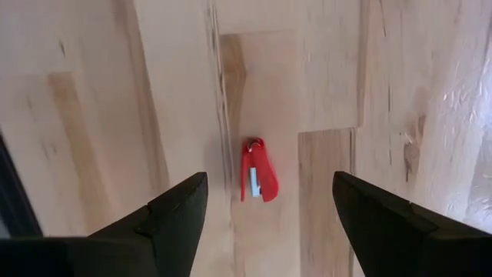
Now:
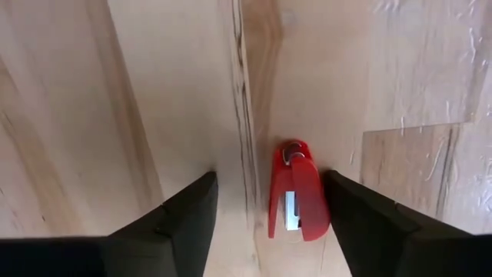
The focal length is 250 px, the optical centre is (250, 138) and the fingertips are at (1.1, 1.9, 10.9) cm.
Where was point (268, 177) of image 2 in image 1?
[239, 163]
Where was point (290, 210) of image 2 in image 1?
[253, 180]
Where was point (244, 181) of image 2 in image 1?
[223, 168]
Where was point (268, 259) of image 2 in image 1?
[241, 221]
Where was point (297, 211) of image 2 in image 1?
[258, 182]
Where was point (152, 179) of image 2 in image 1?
[163, 169]
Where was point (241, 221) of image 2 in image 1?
[222, 197]
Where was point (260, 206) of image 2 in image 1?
[235, 184]
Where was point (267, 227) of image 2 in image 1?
[240, 194]
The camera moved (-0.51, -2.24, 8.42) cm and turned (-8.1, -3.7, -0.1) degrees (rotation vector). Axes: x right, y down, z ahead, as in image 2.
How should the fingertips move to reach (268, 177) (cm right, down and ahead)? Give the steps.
Match in image 1: (239, 163)
Lens distortion: small
Without the rotation = (239, 163) rotated by (8.1, 3.7, 0.1) degrees = (255, 128)
Shift in y = 128 - 177 = -49 px
Pixels from centre = 128 - 138 = -10 px
Depth = (focal length * move down - pixels from centre * move ahead) / shift = (250 * (-2.24) - (-10) * 8.42) / (-49) = (-560 - (-84.2)) / (-49) = -475.8 / (-49) = 9.7 cm
Right of the camera = (x - centre x) * depth / focal length = (268 - 250) * 9.7 / 250 = 0.7 cm
Down from the camera = (y - centre y) * depth / focal length = (177 - 138) * 9.7 / 250 = 1.5 cm
From the fingertips = (right, down, depth) - fingertips = (0.7, 1.5, 9.7) - (1.1, 1.9, 10.9) = (-0.4, -0.4, -1.2) cm
Is that point where the fingertips would close? yes
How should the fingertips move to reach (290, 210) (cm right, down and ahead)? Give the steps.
Match in image 1: (253, 180)
Lens distortion: small
Without the rotation = (253, 180) rotated by (8.1, 3.7, 0.1) degrees = (269, 144)
Shift in y = 144 - 210 = -66 px
Pixels from centre = 144 - 138 = 6 px
Depth = (focal length * move down - pixels from centre * move ahead) / shift = (250 * (-2.24) - 6 * 8.42) / (-66) = (-560 - 50.52) / (-66) = -610.52 / (-66) = 9.3 cm
Right of the camera = (x - centre x) * depth / focal length = (290 - 250) * 9.3 / 250 = 1.5 cm
Down from the camera = (y - centre y) * depth / focal length = (210 - 138) * 9.3 / 250 = 2.7 cm
From the fingertips = (right, down, depth) - fingertips = (1.5, 2.7, 9.3) - (1.1, 1.9, 10.9) = (0.4, 0.8, -1.6) cm
Is that point where the fingertips would close? yes
